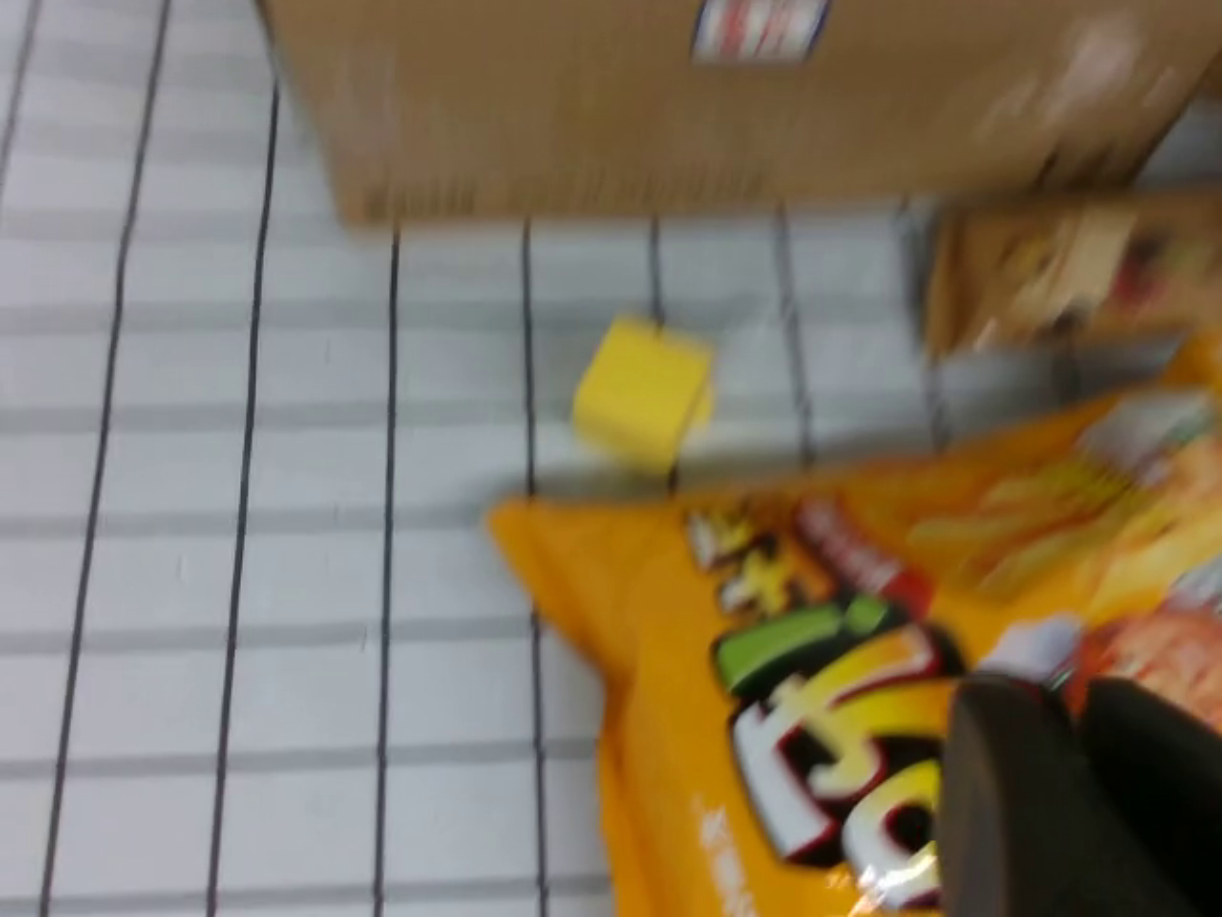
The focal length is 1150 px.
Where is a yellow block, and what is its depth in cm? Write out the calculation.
Location: (646, 390)
Endpoints: (616, 454), (679, 334)
Apparent size = √((679 - 616)² + (454 - 334)²) = 136 px
Actual size ≈ 4.6 cm
Distance = focal length × actual size / apparent size = 1150 × 4.6 / 136 = 38.9 cm
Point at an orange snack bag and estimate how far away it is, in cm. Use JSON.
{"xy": [783, 635], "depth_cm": 31.2}
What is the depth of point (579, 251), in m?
0.44
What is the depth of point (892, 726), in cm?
29.4
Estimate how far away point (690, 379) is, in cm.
37.8
